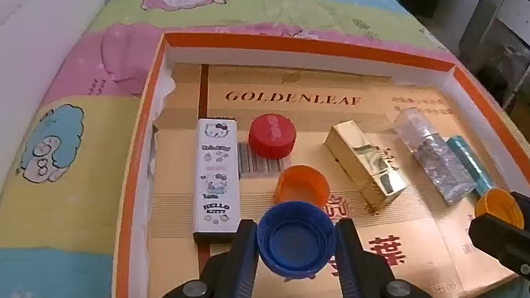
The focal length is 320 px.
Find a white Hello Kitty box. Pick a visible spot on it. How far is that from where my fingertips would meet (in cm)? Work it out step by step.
Where the fingertips would meet: at (296, 228), depth ≈ 13.1 cm
White Hello Kitty box: at (215, 177), depth ≈ 16.7 cm
Ahead = object depth - fingertip depth = 16.7 - 13.1 = 3.6 cm
Right of the fingertips ≈ -4.4 cm
Down from the fingertips ≈ -1.8 cm
Total distance = sqrt(ahead^2 + right^2 + down^2) = sqrt(3.6^2 + (-4.4)^2 + (-1.8)^2) = 6.0 cm
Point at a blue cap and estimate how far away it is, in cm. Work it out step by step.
Location: (295, 244)
Edges: (296, 200), (296, 279)
Span in pixels = 279 - 200 = 79 px
True span ≈ 3.0 cm
Depth = focal length * true span / span in pixels = 320 * 3.0 / 79 = 12.2 cm
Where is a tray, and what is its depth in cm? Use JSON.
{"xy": [441, 69], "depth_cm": 31.1}
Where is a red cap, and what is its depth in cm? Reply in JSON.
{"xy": [272, 136], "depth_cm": 19.4}
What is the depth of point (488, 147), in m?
0.27
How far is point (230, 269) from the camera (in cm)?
8.4
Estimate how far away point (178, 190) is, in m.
0.17
